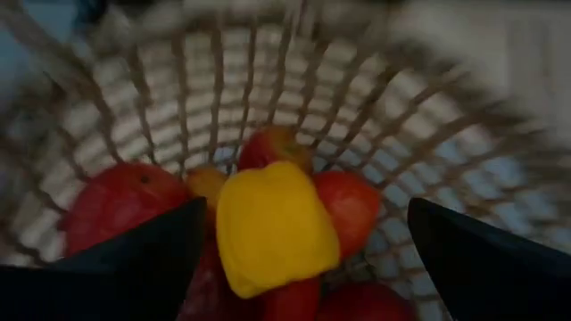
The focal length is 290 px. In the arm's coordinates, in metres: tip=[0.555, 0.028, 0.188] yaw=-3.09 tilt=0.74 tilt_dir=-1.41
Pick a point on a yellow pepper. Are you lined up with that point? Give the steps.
Yellow pepper: at (273, 226)
Spot straight below the gripper: (316, 231)
Offset right in the picture: about -0.022 m
Offset up in the picture: about 0.003 m
Picture right, in the arm's axes = (cos(yaw), sin(yaw)) = (cos(-3.09), sin(-3.09)) = (-0.999, -0.052)
Picture up, in the arm's axes = (-sin(yaw), cos(yaw)) = (0.052, -0.999)
Move = offset right * picture right + offset up * picture up = -0.022 * (-0.999, -0.052) + 0.003 * (0.052, -0.999) = (0.022, -0.002) m
Goal = tip + move = (0.555, 0.028) + (0.022, -0.002) = (0.577, 0.026) m
Length of the move = sqrt(0.022^2 + (-0.002)^2) = 0.022 m
Lined up (within 0.02 m)? 0.022 >= 0.02, so no
